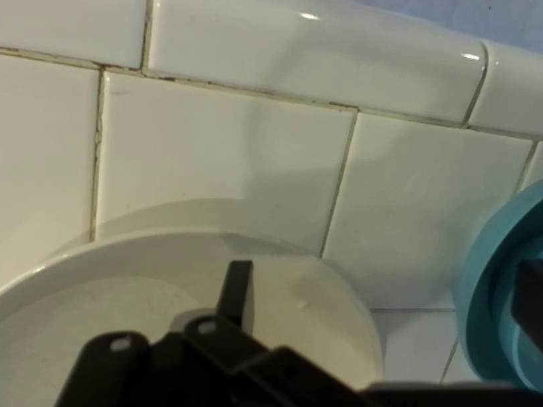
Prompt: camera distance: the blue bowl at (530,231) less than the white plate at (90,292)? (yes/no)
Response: No.

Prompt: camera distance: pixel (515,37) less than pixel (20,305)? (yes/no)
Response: No.

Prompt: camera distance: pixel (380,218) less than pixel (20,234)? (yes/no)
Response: No.

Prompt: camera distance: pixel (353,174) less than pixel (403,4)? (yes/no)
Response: Yes.

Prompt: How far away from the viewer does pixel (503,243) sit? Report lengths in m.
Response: 0.253 metres.

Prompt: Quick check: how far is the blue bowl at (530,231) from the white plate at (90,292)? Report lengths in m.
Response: 0.221 metres.

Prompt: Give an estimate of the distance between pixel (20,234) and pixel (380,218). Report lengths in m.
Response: 0.170 metres.

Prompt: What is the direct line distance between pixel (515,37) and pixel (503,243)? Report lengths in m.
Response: 1.211 metres.

